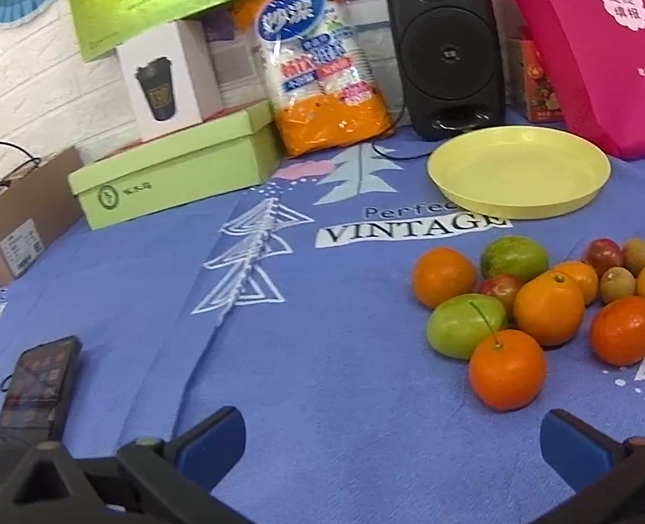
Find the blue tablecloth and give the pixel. [313, 339]
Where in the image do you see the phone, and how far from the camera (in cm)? [35, 394], 31.0 cm
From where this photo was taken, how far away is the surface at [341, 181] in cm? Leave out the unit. 52.8
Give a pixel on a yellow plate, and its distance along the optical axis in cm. [518, 179], 43.3 cm
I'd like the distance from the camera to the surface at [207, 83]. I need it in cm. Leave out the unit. 61.7
